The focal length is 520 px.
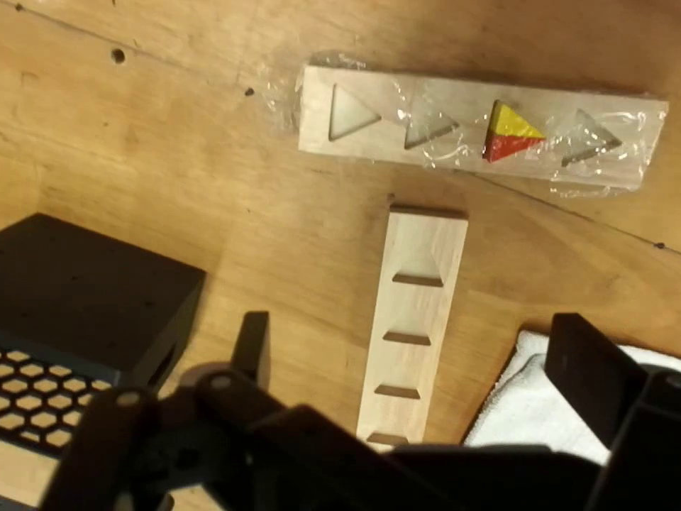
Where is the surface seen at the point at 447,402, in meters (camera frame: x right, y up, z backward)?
(0.085, -0.118, -0.420)

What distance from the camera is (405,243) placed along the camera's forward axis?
361 millimetres

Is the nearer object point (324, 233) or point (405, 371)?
point (324, 233)

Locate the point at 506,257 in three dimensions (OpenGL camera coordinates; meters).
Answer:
(0.116, -0.002, -0.370)

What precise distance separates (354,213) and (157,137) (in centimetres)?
14.6

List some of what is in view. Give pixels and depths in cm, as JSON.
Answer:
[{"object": "plastic-wrapped board", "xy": [438, 135], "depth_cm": 32.9}]

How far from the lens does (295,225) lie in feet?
1.219

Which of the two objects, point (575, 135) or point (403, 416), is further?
point (403, 416)

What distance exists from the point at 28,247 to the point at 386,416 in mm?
292

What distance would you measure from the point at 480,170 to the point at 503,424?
0.668ft

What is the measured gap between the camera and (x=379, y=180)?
0.356 meters

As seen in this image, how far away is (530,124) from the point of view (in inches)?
12.63

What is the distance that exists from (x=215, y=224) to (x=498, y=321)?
22.0cm

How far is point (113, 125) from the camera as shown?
0.353 metres

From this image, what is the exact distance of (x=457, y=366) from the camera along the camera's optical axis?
0.407 m

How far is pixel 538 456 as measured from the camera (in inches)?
3.59

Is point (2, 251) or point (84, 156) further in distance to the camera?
point (84, 156)

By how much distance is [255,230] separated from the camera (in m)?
0.375
